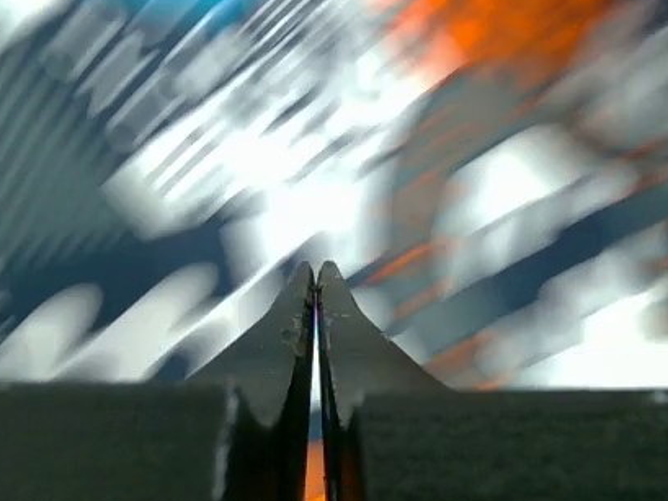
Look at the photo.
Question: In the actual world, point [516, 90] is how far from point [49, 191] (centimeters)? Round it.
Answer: 17 centimeters

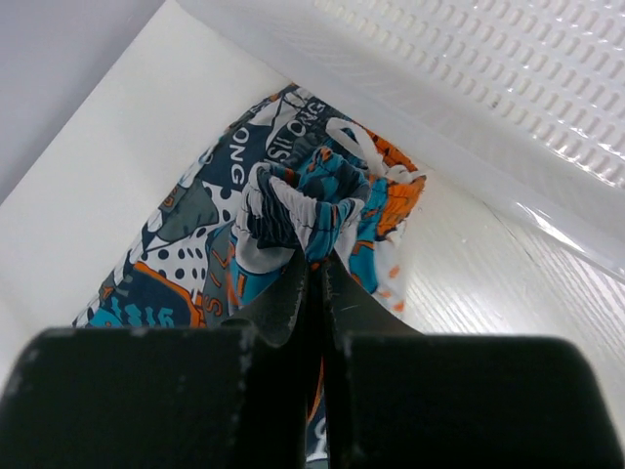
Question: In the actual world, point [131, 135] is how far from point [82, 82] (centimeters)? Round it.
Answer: 7 centimeters

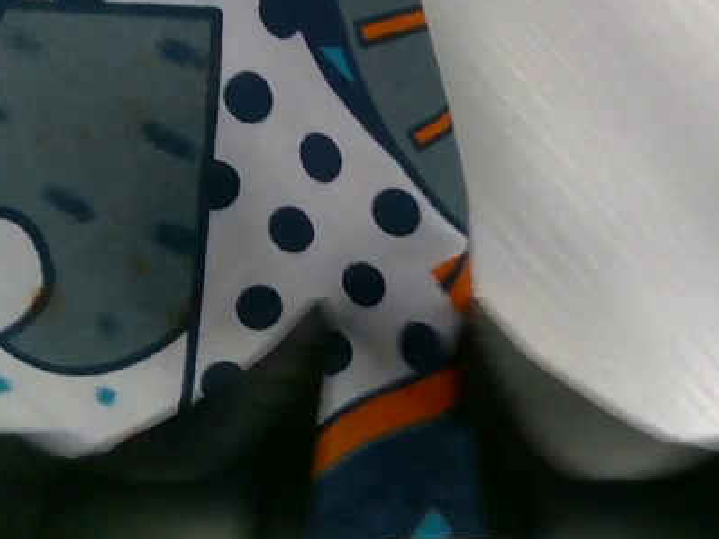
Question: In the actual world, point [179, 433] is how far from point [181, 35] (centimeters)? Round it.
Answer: 9 centimeters

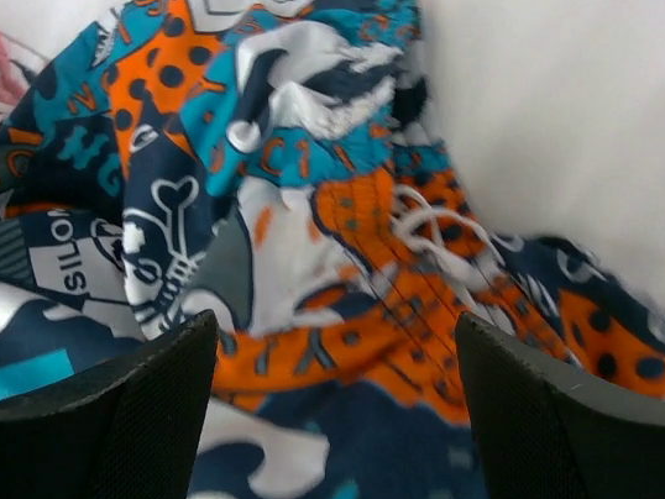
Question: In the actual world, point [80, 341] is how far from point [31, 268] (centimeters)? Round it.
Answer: 8 centimeters

